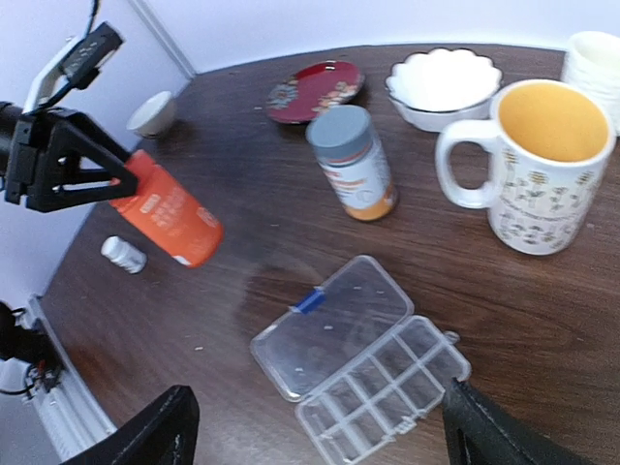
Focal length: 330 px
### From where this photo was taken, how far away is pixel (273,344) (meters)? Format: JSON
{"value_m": 0.293}

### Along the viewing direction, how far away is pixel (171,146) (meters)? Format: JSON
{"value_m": 0.595}

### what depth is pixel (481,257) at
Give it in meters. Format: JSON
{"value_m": 0.261}

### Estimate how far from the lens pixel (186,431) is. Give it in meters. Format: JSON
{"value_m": 0.086}

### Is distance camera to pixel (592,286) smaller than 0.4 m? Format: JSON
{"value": true}

